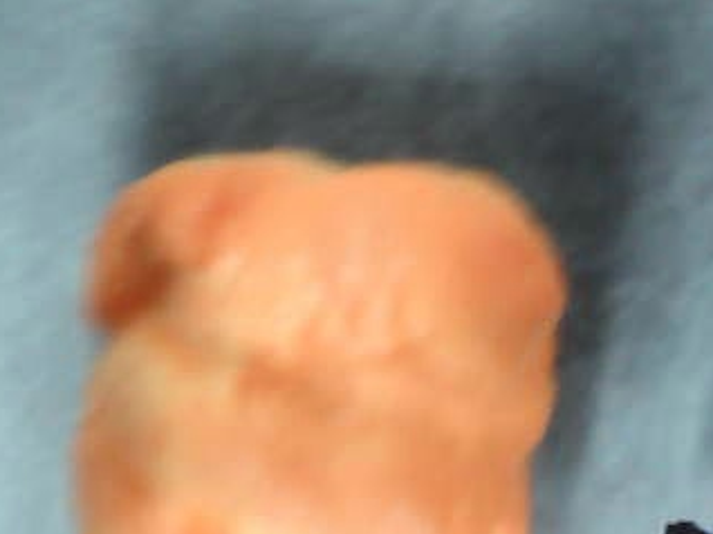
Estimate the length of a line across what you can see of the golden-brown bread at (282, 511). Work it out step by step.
Actual span ≈ 5.2 cm
Edge pixels: (76, 495), (528, 531)
Span in pixels = √((528 − 76)² + (531 − 495)²) = 453 px
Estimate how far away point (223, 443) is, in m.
0.106
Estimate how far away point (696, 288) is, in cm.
13.8
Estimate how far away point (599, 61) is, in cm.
13.5
